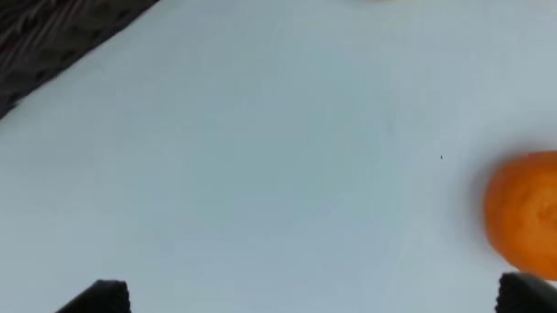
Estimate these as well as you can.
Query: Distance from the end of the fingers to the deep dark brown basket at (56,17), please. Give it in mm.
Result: 185
